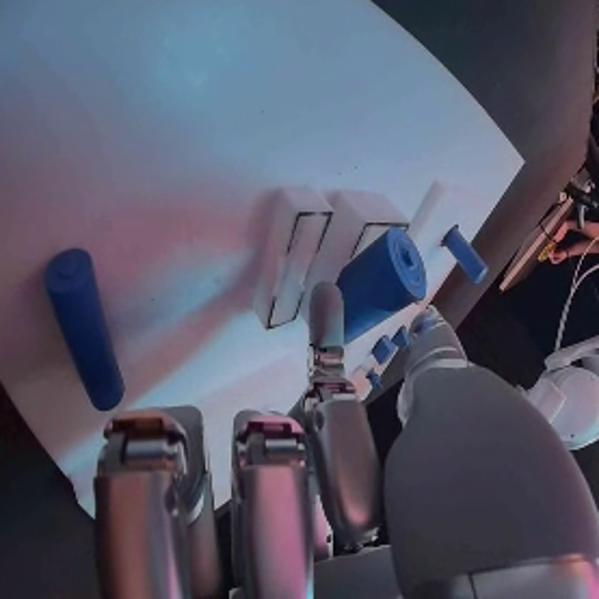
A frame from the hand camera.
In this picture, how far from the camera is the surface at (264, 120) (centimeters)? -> 9.4
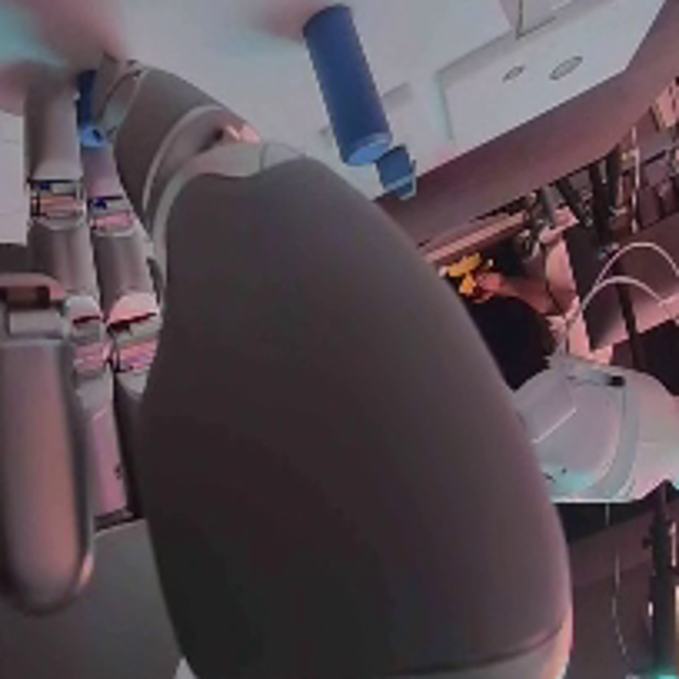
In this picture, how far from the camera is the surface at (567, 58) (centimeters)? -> 23.4
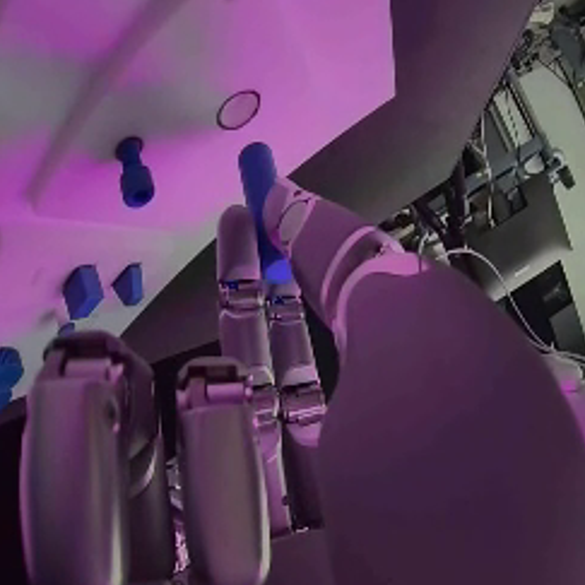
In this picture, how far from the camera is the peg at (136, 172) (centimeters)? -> 11.8
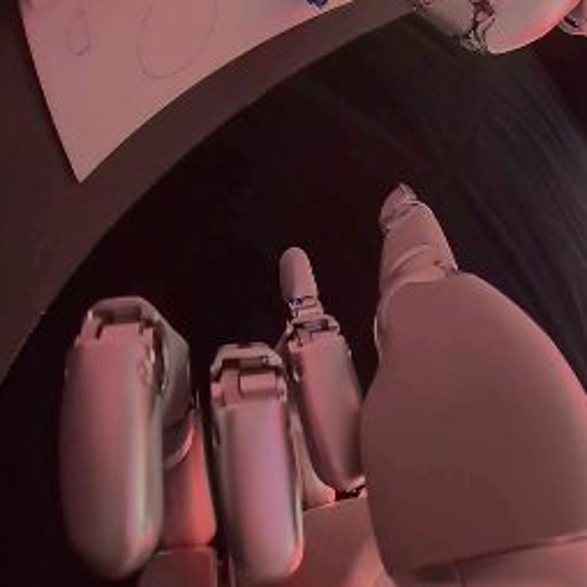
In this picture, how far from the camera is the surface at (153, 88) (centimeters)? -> 20.6
